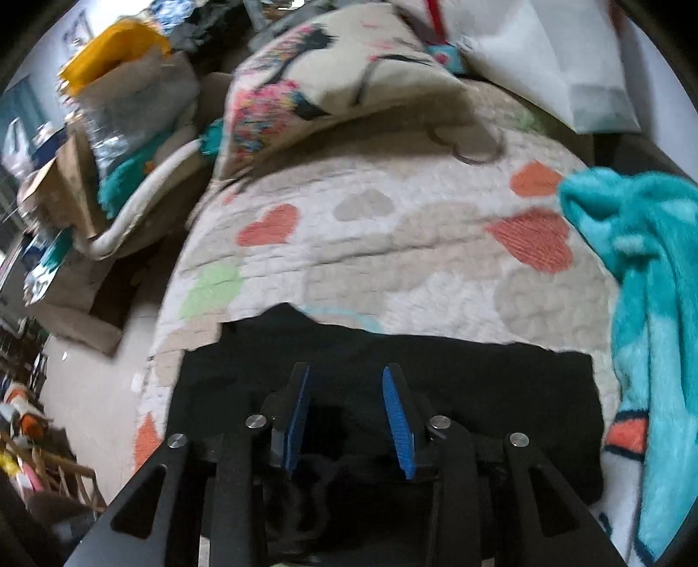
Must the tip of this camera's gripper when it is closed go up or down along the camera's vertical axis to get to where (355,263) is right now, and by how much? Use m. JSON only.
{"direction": "up", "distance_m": 0.074}

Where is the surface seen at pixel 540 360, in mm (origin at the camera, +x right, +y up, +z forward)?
(142, -44, 153)

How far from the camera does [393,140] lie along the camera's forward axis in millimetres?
334

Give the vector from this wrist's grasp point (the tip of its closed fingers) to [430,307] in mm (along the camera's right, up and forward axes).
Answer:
(74, 30, 97)

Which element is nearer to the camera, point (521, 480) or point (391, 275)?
point (521, 480)

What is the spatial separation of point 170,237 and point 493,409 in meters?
1.48

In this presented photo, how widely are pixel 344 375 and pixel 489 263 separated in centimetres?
16.6

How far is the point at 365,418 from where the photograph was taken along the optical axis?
165 millimetres

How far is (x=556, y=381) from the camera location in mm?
138

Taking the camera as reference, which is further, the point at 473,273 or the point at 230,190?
the point at 230,190

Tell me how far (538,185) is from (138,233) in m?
0.75

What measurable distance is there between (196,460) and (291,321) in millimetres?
189

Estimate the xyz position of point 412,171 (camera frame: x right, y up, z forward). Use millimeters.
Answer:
(88, 168, 315)

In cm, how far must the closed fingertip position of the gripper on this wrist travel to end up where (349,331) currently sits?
9.3

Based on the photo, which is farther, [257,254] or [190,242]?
[190,242]

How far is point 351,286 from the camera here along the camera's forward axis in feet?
0.85

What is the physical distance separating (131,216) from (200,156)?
0.694 ft

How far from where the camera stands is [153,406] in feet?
0.81

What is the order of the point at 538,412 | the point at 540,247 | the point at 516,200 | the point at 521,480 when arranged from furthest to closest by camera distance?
the point at 516,200, the point at 540,247, the point at 538,412, the point at 521,480

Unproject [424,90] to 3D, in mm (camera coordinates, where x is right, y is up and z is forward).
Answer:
(95, 252, 238)

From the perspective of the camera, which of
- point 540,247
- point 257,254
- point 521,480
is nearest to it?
point 521,480

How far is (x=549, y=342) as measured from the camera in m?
0.17

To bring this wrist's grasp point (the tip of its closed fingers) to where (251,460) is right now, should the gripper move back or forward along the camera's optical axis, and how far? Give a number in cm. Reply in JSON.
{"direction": "back", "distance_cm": 7.1}

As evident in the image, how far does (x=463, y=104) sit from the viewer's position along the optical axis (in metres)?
0.33

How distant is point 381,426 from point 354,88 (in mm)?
353

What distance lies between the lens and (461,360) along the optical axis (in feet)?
0.57

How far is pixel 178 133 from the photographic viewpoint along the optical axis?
20.47 inches
